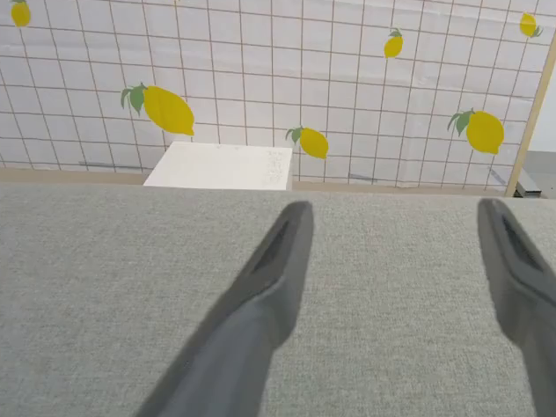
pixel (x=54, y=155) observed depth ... 88 cm
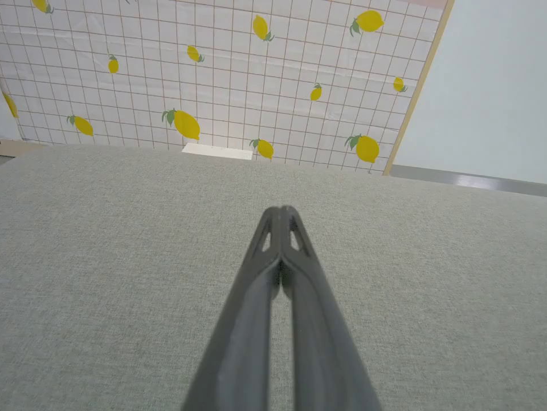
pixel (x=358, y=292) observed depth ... 22 cm
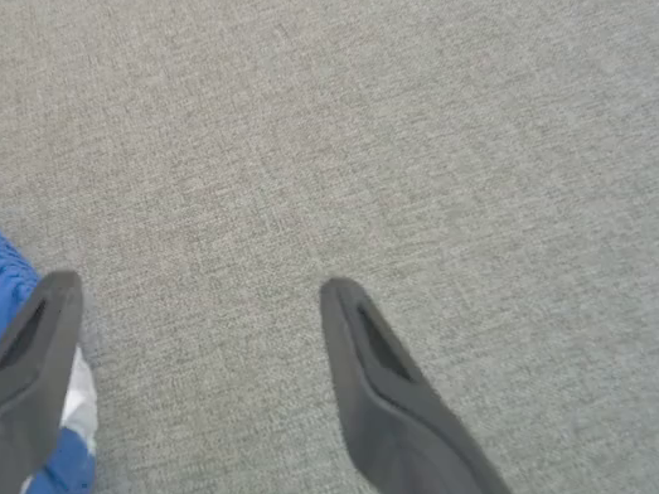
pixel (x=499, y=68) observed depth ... 20 cm
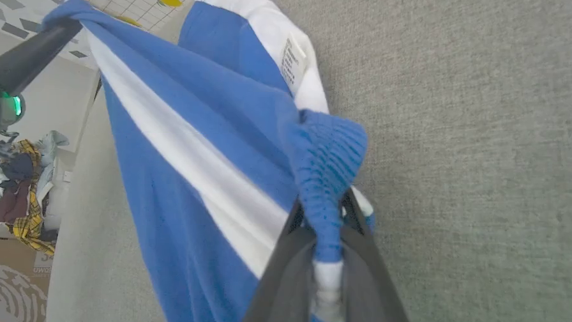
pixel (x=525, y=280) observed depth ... 9 cm
